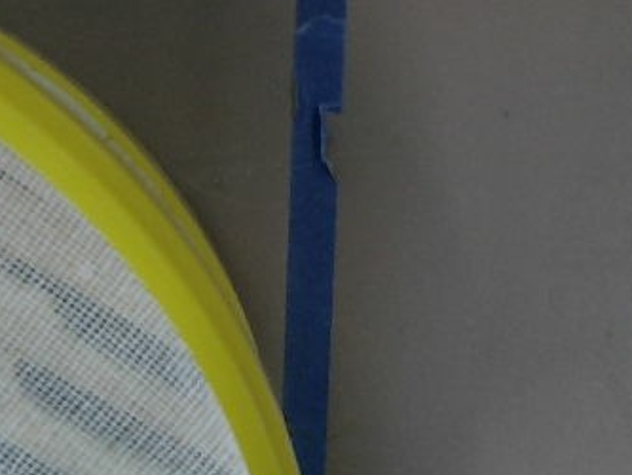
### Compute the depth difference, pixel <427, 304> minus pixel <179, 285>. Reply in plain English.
Pixel <427, 304> is 6.6 cm farther back.

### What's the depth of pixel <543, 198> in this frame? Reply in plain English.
It's about 19.1 cm away.

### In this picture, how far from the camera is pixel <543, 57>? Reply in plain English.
Close to 18.6 cm.

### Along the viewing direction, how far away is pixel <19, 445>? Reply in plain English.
16.2 cm or so.

